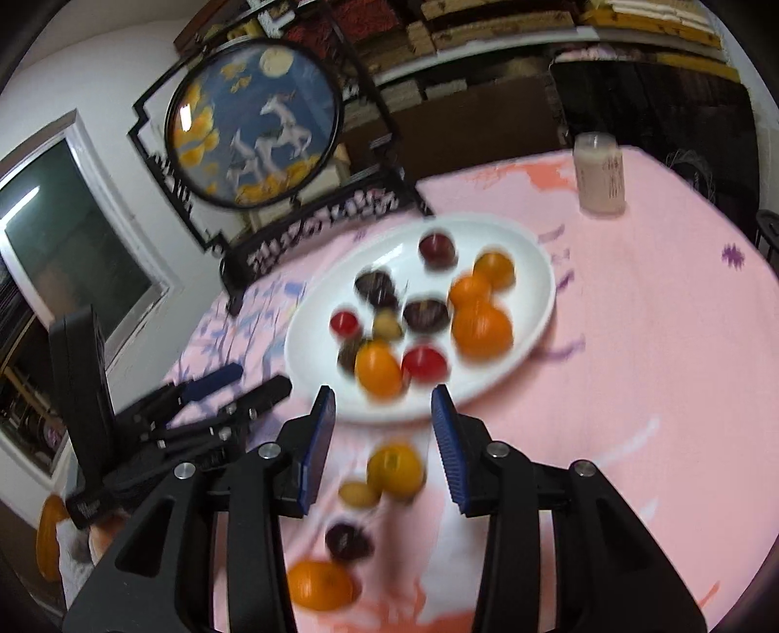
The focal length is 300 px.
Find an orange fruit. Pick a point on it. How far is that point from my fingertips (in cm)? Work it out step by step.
Where the fingertips would meet: at (388, 400), depth ≈ 12.9 cm
Orange fruit: at (482, 335), depth ≈ 19.5 cm
Ahead = object depth - fingertip depth = 19.5 - 12.9 = 6.6 cm
Right of the fingertips ≈ 6.5 cm
Down from the fingertips ≈ -2.5 cm
Straight-line distance = √(ahead² + right² + down²) = √(6.6² + 6.5² + (-2.5)²) = 9.6 cm
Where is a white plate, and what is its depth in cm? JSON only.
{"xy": [312, 345], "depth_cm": 29.7}
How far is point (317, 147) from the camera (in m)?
0.414
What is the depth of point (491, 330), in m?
0.194
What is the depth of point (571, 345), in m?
0.192
